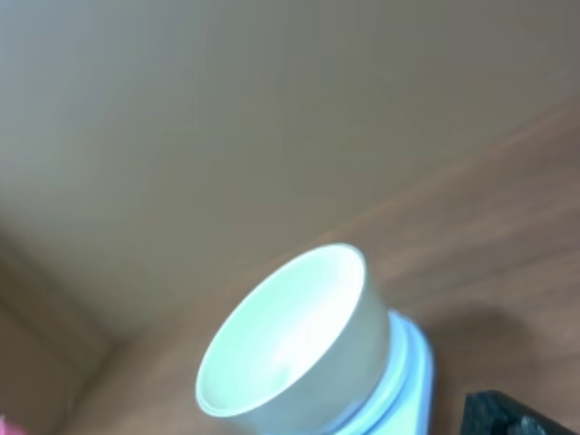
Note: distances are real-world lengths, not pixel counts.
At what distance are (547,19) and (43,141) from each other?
73.3cm

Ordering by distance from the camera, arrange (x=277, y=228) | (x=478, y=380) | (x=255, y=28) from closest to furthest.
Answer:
(x=478, y=380) < (x=255, y=28) < (x=277, y=228)

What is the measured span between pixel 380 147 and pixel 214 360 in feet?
1.169

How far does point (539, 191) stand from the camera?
1.550 feet

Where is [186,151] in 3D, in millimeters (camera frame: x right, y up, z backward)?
(-156, 98, -734)

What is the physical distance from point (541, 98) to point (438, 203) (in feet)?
0.495

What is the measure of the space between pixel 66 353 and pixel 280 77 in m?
0.756

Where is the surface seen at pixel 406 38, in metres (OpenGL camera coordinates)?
(0.125, 0.194, -0.559)

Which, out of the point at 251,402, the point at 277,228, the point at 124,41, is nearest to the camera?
the point at 251,402

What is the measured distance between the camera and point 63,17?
0.656m

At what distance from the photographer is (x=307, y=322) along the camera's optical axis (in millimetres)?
458

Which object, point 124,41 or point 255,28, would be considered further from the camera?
point 124,41

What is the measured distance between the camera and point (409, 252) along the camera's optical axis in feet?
1.770

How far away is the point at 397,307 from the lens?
18.89 inches

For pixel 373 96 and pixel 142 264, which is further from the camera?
pixel 142 264

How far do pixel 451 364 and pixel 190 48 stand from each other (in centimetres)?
48.3

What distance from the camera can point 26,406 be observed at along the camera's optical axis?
35.54 inches

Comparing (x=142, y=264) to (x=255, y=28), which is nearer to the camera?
(x=255, y=28)

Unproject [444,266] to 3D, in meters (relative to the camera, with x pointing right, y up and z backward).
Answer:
(0.143, -0.046, -0.479)

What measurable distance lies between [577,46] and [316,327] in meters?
0.378

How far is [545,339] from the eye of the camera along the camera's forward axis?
0.344m

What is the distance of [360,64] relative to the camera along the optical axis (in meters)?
0.588

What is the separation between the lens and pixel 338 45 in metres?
0.582
